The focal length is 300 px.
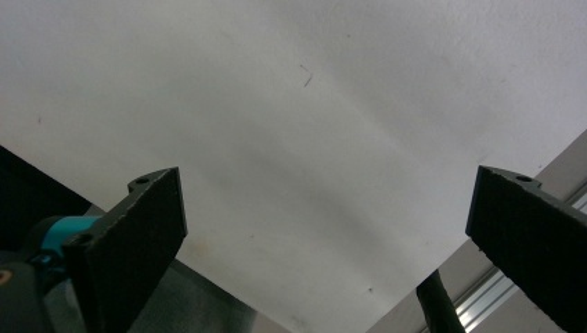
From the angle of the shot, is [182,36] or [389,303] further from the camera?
[389,303]

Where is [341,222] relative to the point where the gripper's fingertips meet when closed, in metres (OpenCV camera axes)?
(0.012, 0.018, 0.018)

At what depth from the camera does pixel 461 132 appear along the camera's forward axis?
123 millimetres

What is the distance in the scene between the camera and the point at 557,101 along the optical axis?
12.1 cm

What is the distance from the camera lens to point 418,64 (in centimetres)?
11.6

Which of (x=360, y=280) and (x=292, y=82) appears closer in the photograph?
(x=292, y=82)

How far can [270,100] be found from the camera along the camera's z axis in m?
0.117

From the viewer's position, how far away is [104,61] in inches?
4.38

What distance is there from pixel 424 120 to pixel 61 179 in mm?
149

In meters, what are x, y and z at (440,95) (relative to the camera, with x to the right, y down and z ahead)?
(0.059, -0.028, 0.119)

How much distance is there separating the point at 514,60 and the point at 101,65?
6.22 inches

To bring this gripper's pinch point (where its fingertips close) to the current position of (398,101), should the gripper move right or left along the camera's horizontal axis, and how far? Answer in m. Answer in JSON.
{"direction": "right", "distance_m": 0.033}

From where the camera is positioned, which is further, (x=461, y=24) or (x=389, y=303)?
(x=389, y=303)

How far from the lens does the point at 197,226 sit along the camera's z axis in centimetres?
12.8

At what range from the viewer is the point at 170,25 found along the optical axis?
0.109 m

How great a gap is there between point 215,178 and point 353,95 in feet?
0.212

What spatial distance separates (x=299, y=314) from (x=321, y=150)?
78 mm

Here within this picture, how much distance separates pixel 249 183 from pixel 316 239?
0.124 ft

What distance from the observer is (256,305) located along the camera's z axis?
13.9 centimetres

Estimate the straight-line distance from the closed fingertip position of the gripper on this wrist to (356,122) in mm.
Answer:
30

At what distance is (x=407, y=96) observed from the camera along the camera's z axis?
11.8cm

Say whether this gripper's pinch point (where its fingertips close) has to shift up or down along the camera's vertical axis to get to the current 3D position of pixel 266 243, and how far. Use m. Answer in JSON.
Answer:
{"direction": "down", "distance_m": 0.027}

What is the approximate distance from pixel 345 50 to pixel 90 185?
11.5 cm

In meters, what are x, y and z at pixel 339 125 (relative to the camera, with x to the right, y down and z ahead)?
(0.019, -0.016, 0.120)

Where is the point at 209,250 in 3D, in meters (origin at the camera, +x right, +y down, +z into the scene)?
(-0.036, 0.037, 0.131)
